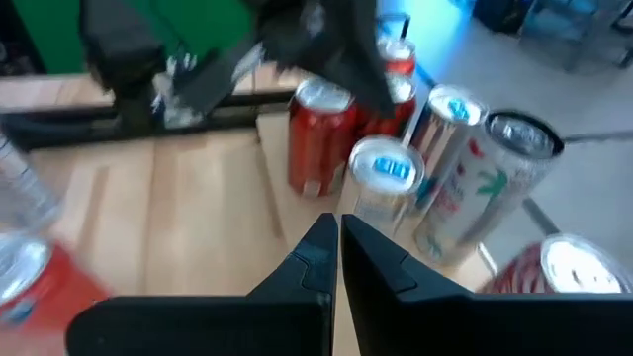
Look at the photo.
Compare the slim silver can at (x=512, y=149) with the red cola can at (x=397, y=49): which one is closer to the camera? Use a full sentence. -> Of the slim silver can at (x=512, y=149) and the red cola can at (x=397, y=49), the camera is closer to the slim silver can.
